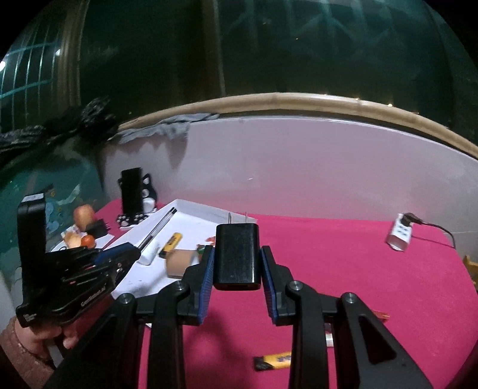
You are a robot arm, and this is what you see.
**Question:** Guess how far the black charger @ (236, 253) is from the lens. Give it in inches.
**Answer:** 4.3 in

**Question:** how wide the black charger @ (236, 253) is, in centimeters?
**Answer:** 2.8 cm

